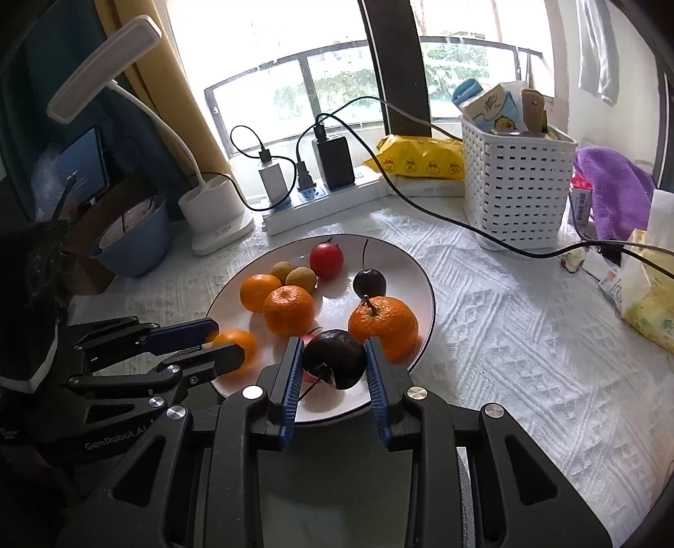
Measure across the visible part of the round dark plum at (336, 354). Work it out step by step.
Actual span ~ 2.5 cm
Endpoints: (322, 381), (349, 333)
Span in pixels = sqrt((349 - 322)**2 + (381 - 333)**2) = 55 px
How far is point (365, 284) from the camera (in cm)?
19.1
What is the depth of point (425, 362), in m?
0.162
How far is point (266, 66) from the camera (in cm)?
129.8
